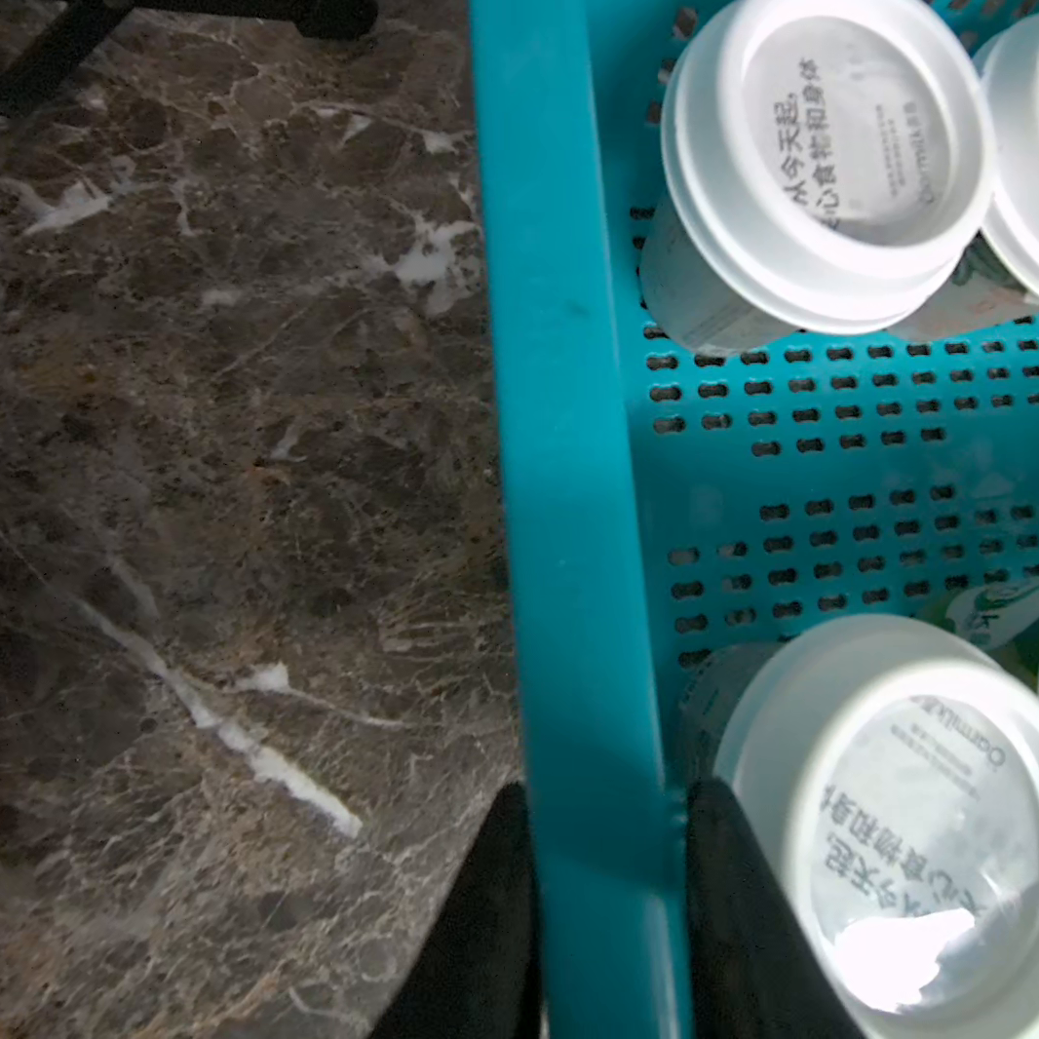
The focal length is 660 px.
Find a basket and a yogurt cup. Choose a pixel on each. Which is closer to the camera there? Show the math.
Basket: at (806, 481), depth ~ 19.2 cm
Yogurt cup: at (826, 127), depth ~ 13.3 cm
Compare the depths: 13.3 < 19.2
Closer to the camera: yogurt cup
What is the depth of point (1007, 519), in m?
0.205
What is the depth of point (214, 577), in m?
0.164
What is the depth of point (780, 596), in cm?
18.3
